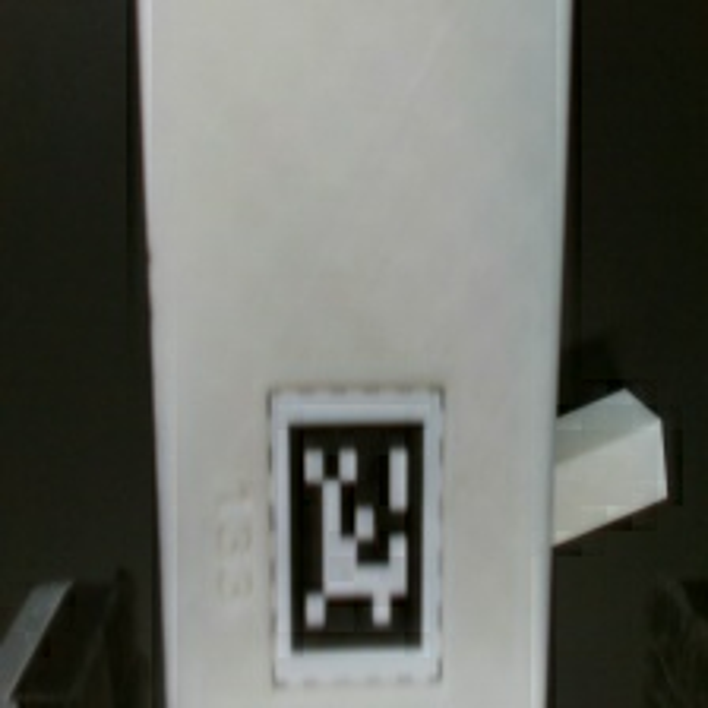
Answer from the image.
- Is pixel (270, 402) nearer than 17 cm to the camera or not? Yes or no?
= Yes
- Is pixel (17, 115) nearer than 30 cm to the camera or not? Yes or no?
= Yes
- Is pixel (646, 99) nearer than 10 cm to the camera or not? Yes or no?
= No
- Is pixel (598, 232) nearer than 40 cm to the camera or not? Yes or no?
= Yes
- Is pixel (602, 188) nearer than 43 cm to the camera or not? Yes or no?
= Yes
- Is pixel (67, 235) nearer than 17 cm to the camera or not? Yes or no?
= No
